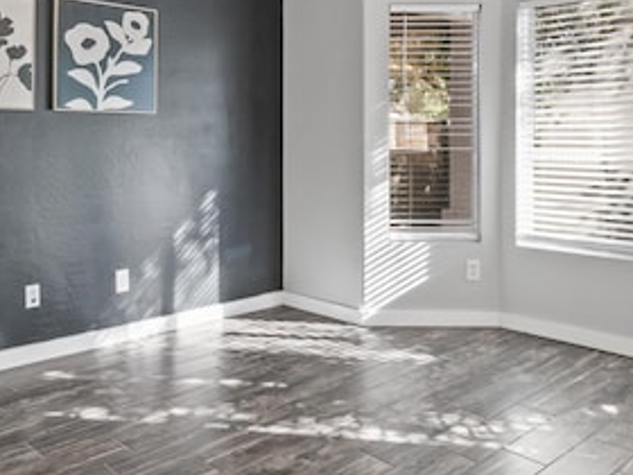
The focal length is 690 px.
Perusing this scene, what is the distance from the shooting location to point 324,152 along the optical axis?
15.7 feet

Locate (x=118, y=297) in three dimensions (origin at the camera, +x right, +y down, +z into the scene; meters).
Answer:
(-1.20, 0.35, 4.21)

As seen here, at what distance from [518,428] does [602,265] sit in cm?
147

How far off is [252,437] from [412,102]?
2.47 m

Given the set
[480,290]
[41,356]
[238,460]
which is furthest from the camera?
[480,290]

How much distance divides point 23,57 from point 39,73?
0.44ft

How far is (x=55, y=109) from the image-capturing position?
12.5 feet

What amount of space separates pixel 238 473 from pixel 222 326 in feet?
6.44

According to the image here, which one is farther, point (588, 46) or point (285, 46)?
point (285, 46)

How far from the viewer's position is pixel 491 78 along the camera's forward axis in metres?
4.42

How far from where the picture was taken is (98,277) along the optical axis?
162 inches

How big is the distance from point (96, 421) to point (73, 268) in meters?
1.16

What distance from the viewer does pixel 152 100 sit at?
426 cm

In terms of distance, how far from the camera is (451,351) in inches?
162

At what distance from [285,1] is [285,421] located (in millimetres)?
3115

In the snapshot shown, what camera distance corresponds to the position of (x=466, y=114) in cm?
447

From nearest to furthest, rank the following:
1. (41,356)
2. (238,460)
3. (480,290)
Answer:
(238,460), (41,356), (480,290)

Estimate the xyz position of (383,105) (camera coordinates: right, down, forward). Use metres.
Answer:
(0.44, -0.89, 4.52)

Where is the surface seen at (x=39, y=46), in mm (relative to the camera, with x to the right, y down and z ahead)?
(-1539, -1065, 3708)

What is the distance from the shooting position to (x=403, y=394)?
3456 mm

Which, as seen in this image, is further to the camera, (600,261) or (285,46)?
(285,46)

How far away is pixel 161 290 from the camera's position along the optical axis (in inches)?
174

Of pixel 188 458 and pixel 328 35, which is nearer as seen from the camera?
pixel 188 458
